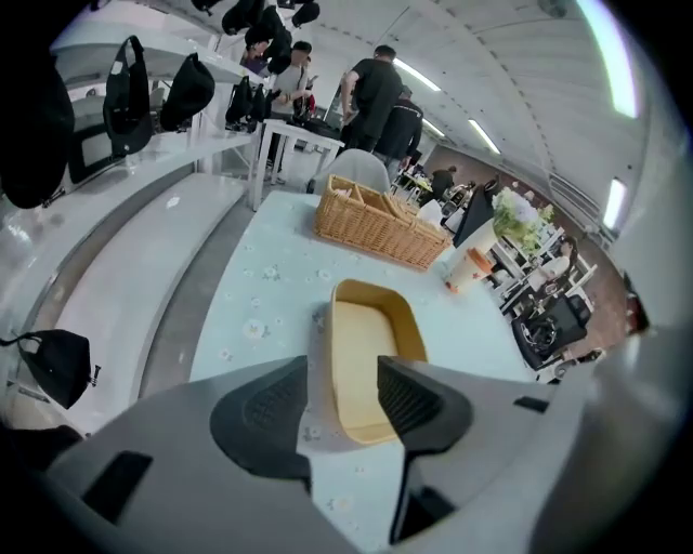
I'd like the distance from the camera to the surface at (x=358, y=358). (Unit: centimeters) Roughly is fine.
Roughly 19cm from the viewpoint.
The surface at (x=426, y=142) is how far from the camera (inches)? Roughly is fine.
Maybe 177in.
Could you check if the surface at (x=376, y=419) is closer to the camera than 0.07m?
Nope.
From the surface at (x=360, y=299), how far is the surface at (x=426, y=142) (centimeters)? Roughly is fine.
~710cm
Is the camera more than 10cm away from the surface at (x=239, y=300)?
Yep.
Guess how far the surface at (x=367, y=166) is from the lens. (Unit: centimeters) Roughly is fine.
Depth: 76cm.
